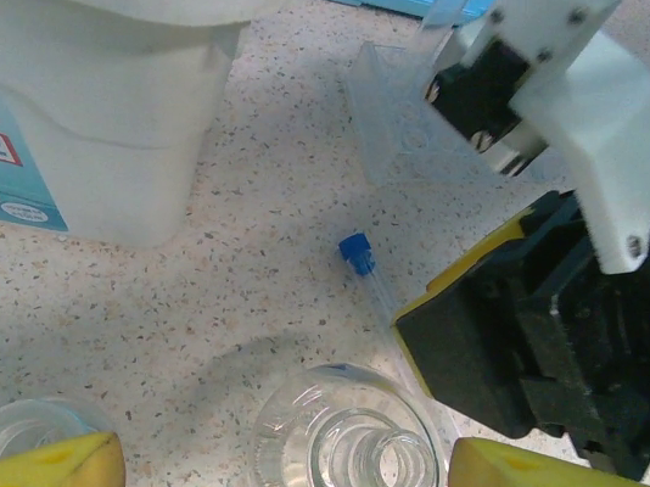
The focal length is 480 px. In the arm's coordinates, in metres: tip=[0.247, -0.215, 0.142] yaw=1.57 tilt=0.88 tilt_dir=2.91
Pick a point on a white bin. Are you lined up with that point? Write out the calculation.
White bin: pixel (66, 105)
Where the gripper would land if lowered vertically: (210, 469)
Offset right in the picture ≈ -0.056 m
Offset up in the picture ≈ 0.087 m
Picture right, in the arm's axes = (cos(yaw), sin(yaw)) = (cos(1.57), sin(1.57)) = (0.001, 1.000)
Picture up, in the arm's axes = (-sin(yaw), cos(yaw)) = (-1.000, 0.001)
Move = offset right × picture right + offset up × picture up = -0.056 × (0.001, 1.000) + 0.087 × (-1.000, 0.001) = (-0.087, -0.056) m
Target = tip + move = (0.247, -0.215) + (-0.087, -0.056) = (0.160, -0.271) m
Length of the move = √((-0.087)² + (-0.056)²) = 0.103 m
Lined up (within 0.02 m)? 0.103 ≥ 0.02, so no
